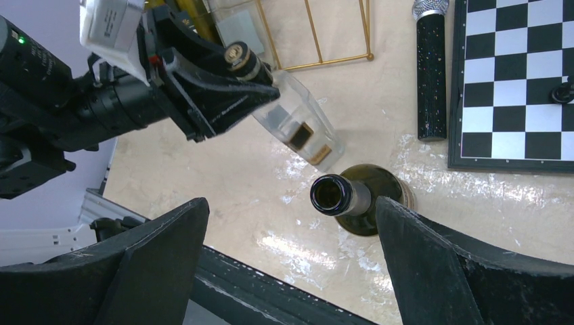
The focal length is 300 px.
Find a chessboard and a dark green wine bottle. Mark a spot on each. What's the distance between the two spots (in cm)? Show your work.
Chessboard: pixel (513, 40), depth ≈ 39.5 cm
Dark green wine bottle: pixel (345, 193), depth ≈ 19.4 cm
Difference across the image ≈ 32.6 cm
Depth difference = 39.5 - 19.4 = 20.1 cm
Total distance = √(difference across the image² + depth difference²) = √(32.6² + 20.1²) = 38.3 cm
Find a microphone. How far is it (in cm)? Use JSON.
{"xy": [427, 78], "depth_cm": 42.6}
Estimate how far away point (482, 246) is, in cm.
8.5
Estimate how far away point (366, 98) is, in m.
0.498
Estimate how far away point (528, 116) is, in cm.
37.5
